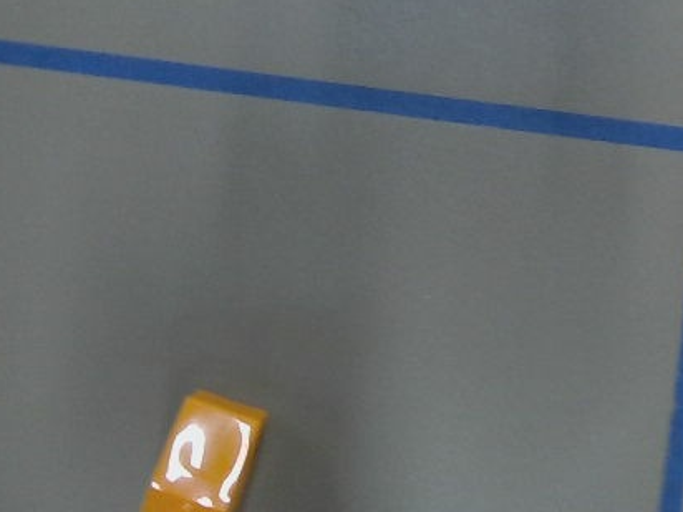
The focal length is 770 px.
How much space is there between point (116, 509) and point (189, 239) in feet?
0.39

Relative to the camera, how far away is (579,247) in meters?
0.32

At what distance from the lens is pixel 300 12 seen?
1.057 ft

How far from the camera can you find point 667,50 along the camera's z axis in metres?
0.31

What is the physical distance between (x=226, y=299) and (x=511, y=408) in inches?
5.06

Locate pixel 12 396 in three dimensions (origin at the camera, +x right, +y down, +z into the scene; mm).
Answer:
(-139, 60, 331)

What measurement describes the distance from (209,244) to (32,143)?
8.6 cm

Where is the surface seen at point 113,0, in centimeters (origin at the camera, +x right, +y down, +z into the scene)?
(-9.5, -10.7, 32.8)

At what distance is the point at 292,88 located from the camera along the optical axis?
1.059 feet

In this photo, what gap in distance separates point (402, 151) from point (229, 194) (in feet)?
0.24

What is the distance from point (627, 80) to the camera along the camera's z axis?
313mm

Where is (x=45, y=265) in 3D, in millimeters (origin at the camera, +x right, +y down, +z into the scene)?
(-125, 4, 330)

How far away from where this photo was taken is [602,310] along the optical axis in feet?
1.03

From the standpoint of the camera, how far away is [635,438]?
1.029 feet

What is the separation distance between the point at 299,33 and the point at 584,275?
0.16m

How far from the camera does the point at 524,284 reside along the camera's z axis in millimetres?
317

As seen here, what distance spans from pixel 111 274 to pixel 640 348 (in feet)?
0.73

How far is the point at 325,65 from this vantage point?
32.2 centimetres
